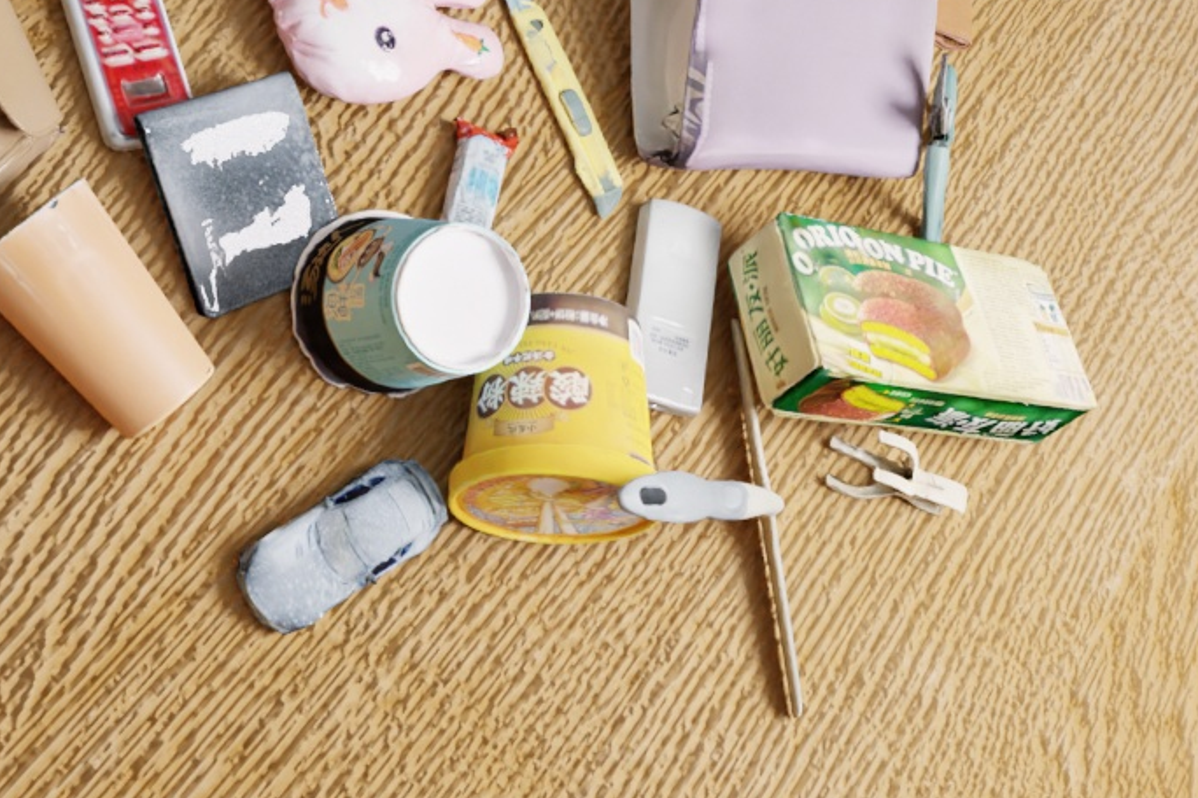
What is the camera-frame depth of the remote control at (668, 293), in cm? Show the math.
Edges: (681, 204), (658, 409)
True span across the view ~ 13.1 cm
Span in pixels = sqrt((681 - 658)**2 + (409 - 204)**2) = 206 px
Focal length ~ 1610 px
Distance from the camera = focal length * true span / span in pixels = 1610 * 13.1 / 206 = 102.4 cm
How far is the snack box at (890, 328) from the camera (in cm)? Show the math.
Edges: (736, 305), (1082, 363)
True span across the view ~ 22.7 cm
Span in pixels = sqrt((1082 - 736)**2 + (363 - 305)**2) = 351 px
Distance from the camera = focal length * true span / span in pixels = 1610 * 22.7 / 351 = 104.1 cm
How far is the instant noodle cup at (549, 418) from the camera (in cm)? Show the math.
Edges: (549, 293), (549, 543)
True span across the view ~ 14.2 cm
Span in pixels = 543 - 293 = 250 px
Distance from the camera = focal length * true span / span in pixels = 1610 * 14.2 / 250 = 91.4 cm
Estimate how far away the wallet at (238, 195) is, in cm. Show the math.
Edges: (213, 92), (278, 293)
True span across the view ~ 11.9 cm
Span in pixels = sqrt((278 - 213)**2 + (293 - 92)**2) = 211 px
Distance from the camera = focal length * true span / span in pixels = 1610 * 11.9 / 211 = 90.8 cm
